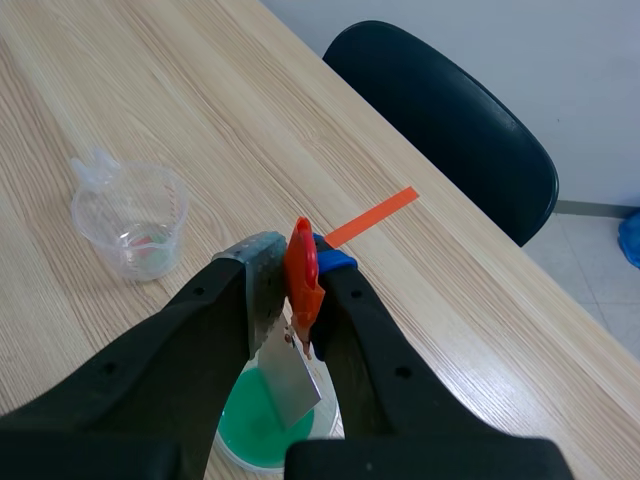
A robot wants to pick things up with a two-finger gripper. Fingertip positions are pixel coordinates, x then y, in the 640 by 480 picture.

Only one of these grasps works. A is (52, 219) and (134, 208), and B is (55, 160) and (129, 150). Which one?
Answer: A

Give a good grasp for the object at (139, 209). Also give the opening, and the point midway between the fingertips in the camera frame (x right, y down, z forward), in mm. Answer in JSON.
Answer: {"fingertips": [[58, 193], [122, 226]], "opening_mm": 69, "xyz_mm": [-217, -26, 358]}

